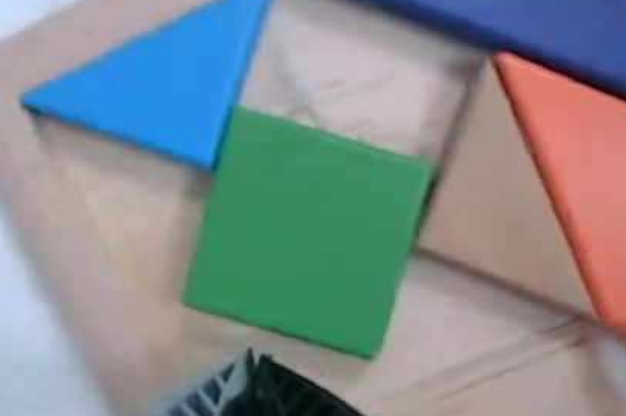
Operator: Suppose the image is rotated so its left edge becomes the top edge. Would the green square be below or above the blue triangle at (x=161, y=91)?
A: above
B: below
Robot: B
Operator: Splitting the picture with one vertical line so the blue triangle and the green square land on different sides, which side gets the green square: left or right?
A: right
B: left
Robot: A
